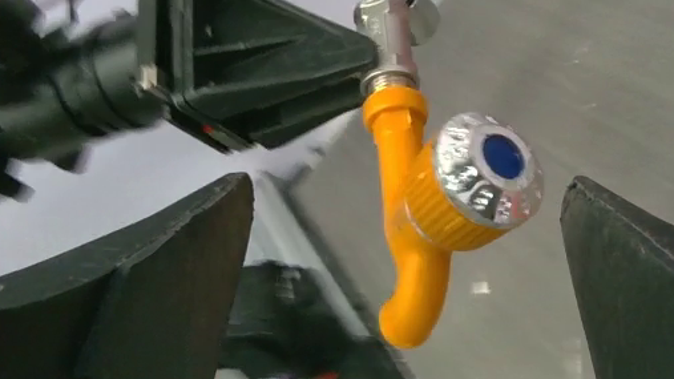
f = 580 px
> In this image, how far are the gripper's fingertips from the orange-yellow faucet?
approx. 0.04 m
